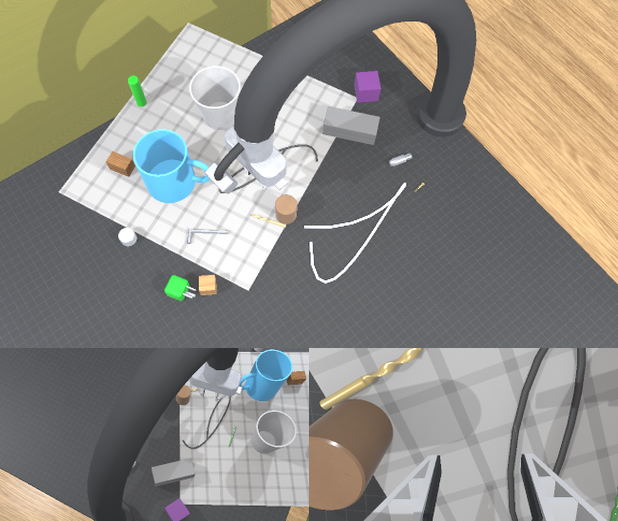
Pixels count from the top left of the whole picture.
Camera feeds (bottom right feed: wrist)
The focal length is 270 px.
Q: TCP to the drill bit at pixel [369, 379], side/vertical/depth components, in m? No need to be exact.
A: Left 0.06 meters / up 0.02 meters / forward 0.04 meters.
